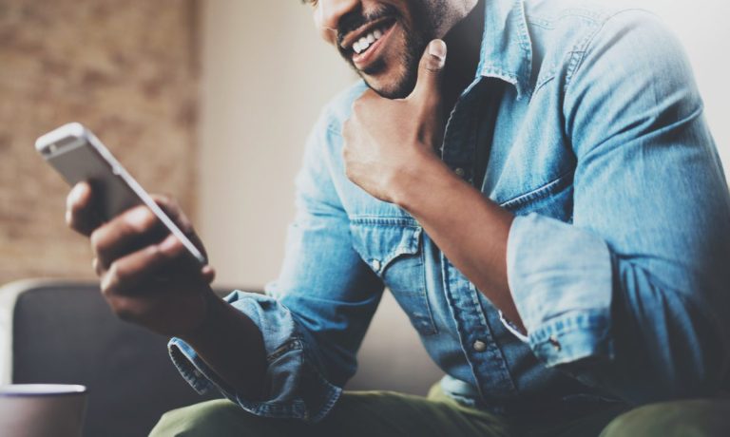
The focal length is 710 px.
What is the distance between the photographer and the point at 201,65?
9.79 feet

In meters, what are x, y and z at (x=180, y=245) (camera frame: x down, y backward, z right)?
(0.02, -0.61, -0.16)

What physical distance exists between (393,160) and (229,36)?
2.16 m

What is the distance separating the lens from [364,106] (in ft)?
2.91

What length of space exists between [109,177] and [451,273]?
0.46 meters

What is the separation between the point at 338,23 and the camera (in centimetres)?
98

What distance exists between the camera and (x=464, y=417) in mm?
974

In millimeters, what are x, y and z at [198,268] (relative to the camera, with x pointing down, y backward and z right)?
(45, -648, -152)

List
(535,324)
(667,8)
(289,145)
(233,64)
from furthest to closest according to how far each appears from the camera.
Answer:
(233,64)
(289,145)
(667,8)
(535,324)

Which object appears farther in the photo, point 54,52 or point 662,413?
point 54,52

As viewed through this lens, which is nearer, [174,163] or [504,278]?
[504,278]

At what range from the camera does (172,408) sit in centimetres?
127

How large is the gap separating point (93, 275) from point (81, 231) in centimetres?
236

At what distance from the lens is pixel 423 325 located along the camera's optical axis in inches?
39.2

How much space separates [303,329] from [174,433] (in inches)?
10.3

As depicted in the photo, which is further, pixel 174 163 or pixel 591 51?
pixel 174 163

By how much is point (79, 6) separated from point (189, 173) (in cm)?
77

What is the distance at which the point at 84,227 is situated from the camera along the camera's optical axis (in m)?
0.64

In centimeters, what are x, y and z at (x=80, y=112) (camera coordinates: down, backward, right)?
(-41, -278, -111)

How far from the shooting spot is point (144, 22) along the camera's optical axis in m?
2.93

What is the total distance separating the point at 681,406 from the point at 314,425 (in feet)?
1.56

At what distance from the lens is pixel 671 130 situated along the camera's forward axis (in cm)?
71

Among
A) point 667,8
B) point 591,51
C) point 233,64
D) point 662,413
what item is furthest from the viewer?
point 233,64
